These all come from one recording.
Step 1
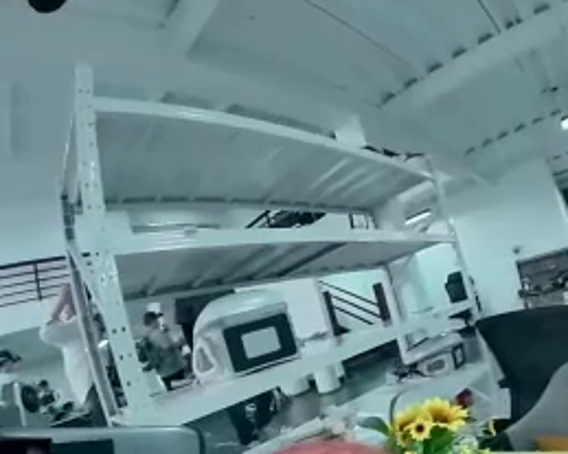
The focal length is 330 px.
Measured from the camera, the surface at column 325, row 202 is 2.20m away.
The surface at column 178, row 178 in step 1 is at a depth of 1.45m.
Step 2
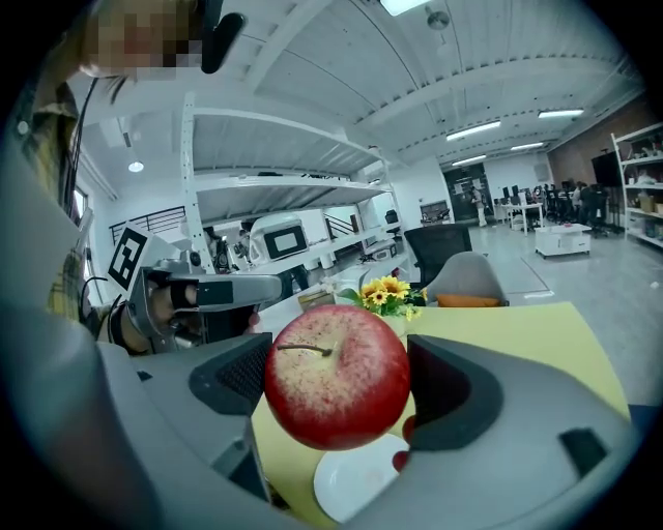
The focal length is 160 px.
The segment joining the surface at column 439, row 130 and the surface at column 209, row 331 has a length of 4.86m.
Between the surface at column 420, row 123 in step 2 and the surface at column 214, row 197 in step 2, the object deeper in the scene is the surface at column 420, row 123 in step 2.
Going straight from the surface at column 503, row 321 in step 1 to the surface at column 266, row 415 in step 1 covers 3.42m.
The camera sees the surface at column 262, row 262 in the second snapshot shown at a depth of 0.82m.
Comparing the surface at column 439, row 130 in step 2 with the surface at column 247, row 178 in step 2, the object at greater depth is the surface at column 439, row 130 in step 2.
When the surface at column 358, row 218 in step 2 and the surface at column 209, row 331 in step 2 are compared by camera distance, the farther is the surface at column 358, row 218 in step 2.
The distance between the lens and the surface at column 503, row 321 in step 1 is 1.06m.
